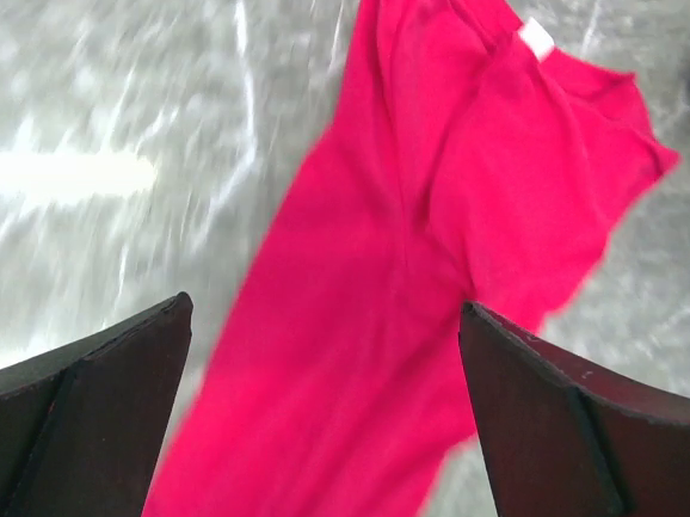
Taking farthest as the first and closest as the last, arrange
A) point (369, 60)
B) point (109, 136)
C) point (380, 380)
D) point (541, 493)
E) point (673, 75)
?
point (673, 75) → point (380, 380) → point (369, 60) → point (109, 136) → point (541, 493)

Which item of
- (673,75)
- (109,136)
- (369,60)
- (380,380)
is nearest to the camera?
(109,136)

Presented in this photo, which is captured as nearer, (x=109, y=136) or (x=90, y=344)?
(x=90, y=344)

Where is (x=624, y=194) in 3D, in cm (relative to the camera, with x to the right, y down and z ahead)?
(22.7, -5.2, 37.7)

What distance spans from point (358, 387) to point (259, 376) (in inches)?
2.76

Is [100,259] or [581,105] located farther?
[581,105]

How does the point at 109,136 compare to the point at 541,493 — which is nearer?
the point at 541,493

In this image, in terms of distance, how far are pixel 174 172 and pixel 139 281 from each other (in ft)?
0.227

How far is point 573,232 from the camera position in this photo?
0.363 meters

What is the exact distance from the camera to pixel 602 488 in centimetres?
6.7

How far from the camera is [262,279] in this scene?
297mm

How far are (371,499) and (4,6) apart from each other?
382 millimetres

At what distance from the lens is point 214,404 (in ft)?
0.970

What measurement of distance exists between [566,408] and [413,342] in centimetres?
25.7

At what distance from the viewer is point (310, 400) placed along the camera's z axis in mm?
317

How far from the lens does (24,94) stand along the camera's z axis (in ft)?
0.820

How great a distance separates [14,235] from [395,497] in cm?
30.8

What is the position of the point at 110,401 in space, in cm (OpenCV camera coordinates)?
(-5.0, 3.1, 9.9)

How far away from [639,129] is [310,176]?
0.277 m

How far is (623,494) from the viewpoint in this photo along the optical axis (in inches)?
2.48

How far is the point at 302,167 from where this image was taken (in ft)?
0.987

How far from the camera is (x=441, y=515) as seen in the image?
0.379 m

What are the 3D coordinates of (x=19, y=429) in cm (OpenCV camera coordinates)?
(-5.0, 2.6, 7.1)
